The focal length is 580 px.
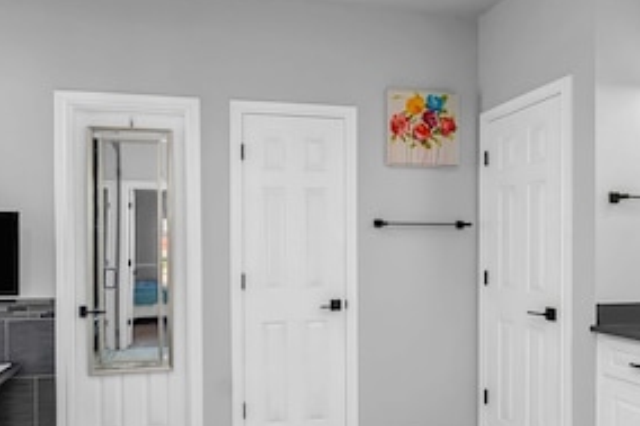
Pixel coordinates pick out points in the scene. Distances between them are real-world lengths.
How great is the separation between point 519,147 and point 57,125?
2540 mm

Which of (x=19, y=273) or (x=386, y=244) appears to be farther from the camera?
(x=386, y=244)

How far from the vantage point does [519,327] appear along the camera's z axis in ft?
10.9

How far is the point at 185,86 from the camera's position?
3.30 meters

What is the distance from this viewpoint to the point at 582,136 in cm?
287

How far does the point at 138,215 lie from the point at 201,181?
1.34ft

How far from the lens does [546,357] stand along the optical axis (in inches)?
121

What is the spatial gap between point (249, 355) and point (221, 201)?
90 cm

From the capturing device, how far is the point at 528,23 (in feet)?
10.9

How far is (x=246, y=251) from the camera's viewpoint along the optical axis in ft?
11.0

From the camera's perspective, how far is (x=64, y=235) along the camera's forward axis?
3.06 metres

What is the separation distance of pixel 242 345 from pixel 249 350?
49mm

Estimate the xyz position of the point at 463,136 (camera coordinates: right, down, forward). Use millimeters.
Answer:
(884, -465, 3755)

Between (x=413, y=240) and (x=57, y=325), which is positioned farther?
(x=413, y=240)

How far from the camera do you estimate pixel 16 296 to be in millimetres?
2957

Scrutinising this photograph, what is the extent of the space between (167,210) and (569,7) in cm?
233

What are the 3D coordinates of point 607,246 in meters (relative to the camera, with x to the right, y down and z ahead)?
(1.33, 0.17, 2.77)

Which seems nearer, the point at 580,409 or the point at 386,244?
the point at 580,409

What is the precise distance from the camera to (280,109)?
3.44m

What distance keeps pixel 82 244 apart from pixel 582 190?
103 inches

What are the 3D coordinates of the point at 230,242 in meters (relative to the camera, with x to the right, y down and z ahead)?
(-0.52, 0.18, 3.31)
